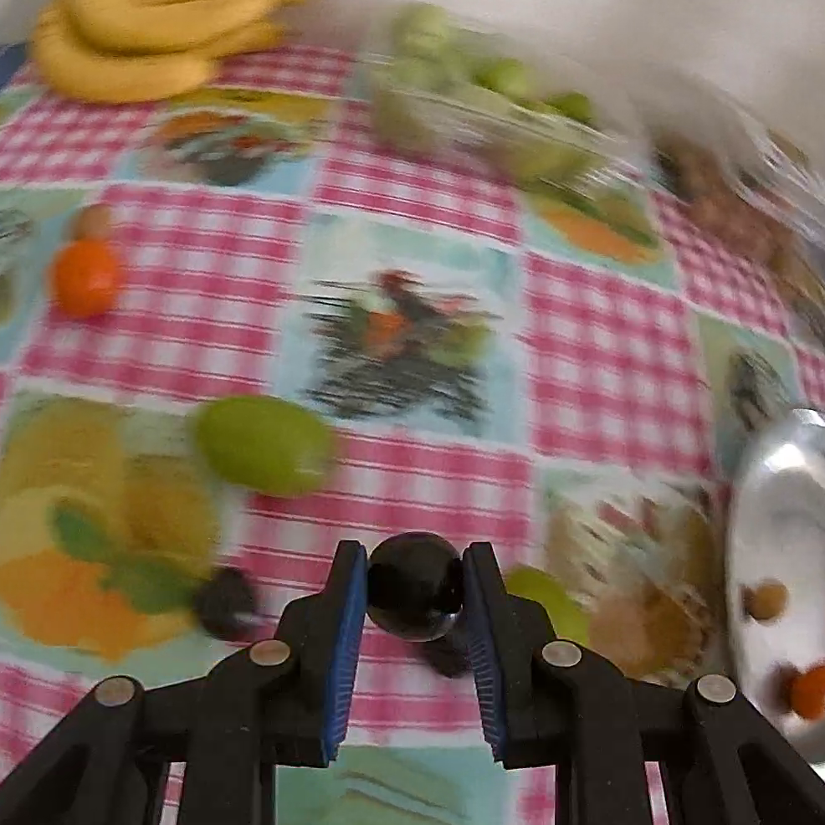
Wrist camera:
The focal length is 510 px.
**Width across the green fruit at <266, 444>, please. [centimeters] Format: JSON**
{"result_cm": 3.4}

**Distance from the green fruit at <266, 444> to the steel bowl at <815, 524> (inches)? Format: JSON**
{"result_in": 13.6}

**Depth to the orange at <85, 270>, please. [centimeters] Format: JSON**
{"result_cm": 18.4}

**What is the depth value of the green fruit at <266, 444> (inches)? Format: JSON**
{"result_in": 6.9}

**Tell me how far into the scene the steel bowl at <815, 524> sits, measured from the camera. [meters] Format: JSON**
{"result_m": 0.264}

